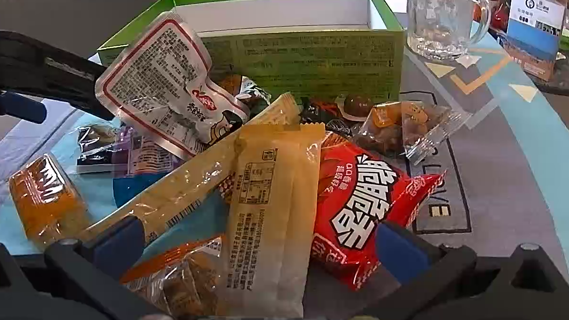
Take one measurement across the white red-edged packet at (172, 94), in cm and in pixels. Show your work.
Real size ~ 6.3 cm
Edges: (135, 129), (211, 60)
Size in pixels = sqrt((211 - 135)**2 + (129 - 60)**2) = 103 px
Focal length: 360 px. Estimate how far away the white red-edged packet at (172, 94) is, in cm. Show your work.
Distance = focal length * real size / size in pixels = 360 * 6.3 / 103 = 22.0 cm
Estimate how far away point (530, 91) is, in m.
0.284
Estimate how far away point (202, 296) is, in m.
0.154
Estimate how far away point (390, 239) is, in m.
0.112
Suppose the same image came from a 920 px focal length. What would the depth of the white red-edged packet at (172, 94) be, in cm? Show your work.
Distance = focal length * real size / size in pixels = 920 * 6.3 / 103 = 56.3 cm
